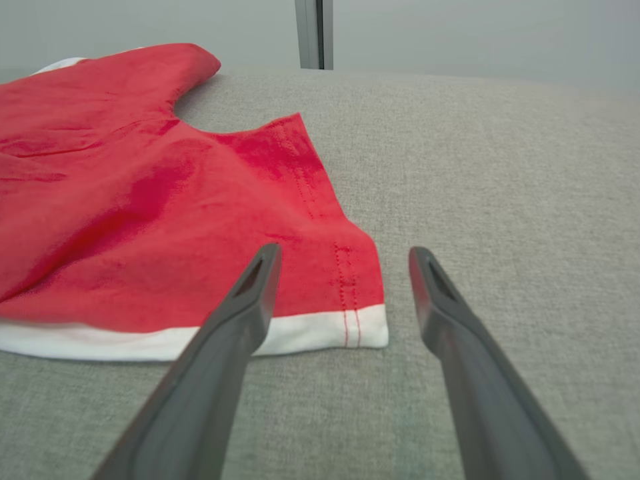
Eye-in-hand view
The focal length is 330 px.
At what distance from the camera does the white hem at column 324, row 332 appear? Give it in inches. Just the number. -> 5.0
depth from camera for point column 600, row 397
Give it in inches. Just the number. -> 4.3
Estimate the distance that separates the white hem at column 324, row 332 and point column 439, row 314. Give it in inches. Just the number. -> 2.3
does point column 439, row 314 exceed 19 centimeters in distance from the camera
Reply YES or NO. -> NO.
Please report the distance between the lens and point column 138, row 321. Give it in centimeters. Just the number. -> 13.8
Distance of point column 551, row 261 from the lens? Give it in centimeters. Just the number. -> 14.8
